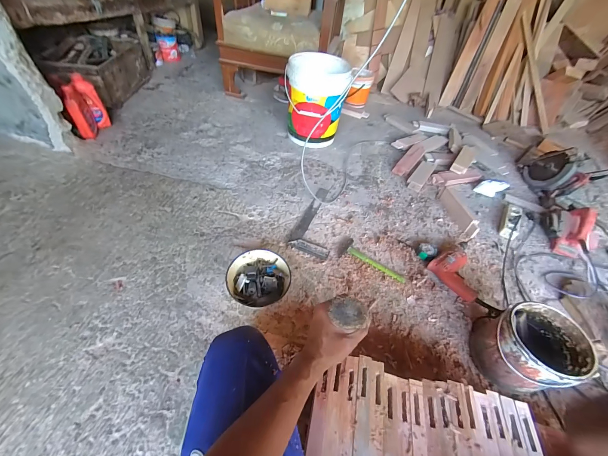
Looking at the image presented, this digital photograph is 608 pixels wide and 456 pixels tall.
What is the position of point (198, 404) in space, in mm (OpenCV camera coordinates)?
(-162, 271, 401)

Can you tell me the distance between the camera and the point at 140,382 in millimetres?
622

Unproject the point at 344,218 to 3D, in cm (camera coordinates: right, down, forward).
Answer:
(16.4, -3.9, 105.4)

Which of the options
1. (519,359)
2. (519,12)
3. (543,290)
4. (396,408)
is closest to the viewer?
(396,408)

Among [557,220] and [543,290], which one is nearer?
[543,290]

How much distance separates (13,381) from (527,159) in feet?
7.370

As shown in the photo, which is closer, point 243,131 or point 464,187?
point 464,187

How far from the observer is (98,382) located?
0.612 metres

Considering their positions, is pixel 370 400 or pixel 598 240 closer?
pixel 370 400

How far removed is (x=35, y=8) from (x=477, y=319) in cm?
213.5

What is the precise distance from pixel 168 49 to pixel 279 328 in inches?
88.71

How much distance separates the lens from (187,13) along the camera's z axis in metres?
2.136

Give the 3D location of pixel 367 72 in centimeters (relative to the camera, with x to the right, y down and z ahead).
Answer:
(40.2, -98.5, 165.0)

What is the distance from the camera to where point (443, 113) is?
1788 mm

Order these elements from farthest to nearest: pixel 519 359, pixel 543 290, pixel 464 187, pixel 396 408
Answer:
pixel 464 187 > pixel 543 290 > pixel 519 359 > pixel 396 408

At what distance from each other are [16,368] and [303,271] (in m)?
0.745

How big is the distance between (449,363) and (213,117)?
1.611 meters

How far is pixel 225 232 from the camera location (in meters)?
0.956

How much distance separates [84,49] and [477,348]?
2364 mm

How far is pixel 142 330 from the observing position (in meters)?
0.702

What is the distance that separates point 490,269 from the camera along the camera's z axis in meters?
0.951

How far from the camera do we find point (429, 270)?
919mm

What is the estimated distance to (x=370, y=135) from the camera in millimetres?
1546
